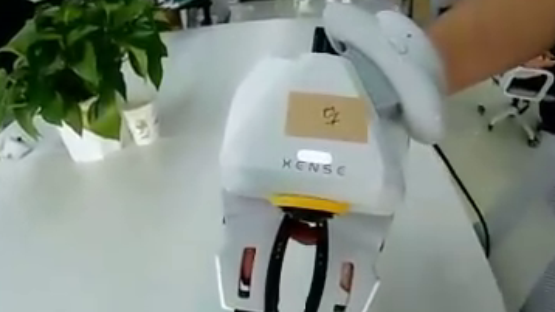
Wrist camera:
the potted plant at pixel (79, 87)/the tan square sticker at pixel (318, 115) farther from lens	potted plant
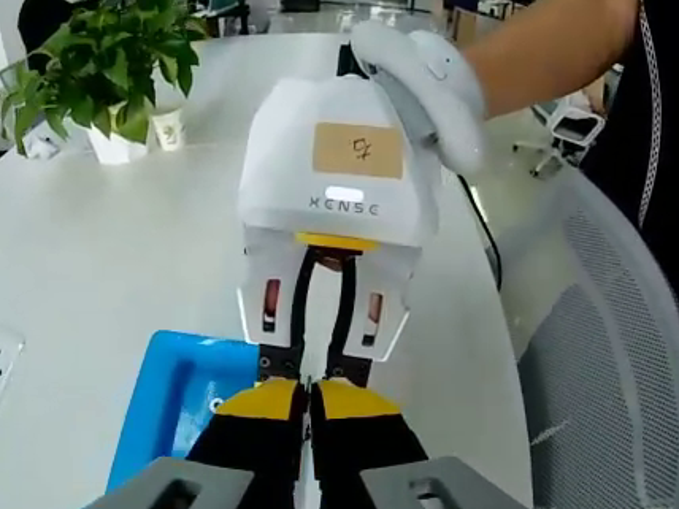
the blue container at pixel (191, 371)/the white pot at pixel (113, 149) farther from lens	white pot
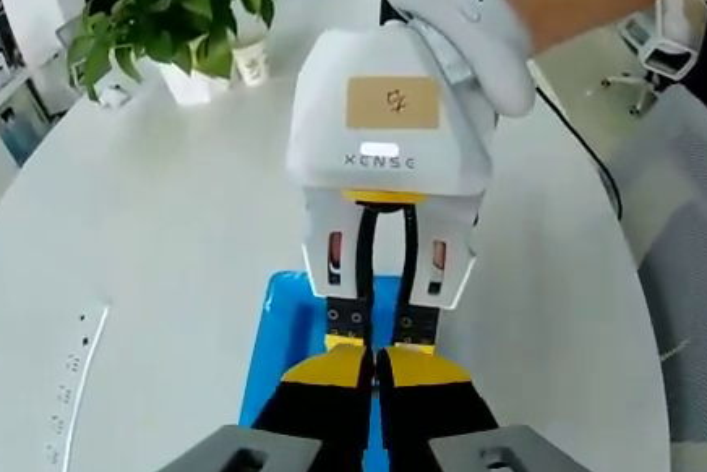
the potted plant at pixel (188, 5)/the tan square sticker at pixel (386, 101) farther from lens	potted plant
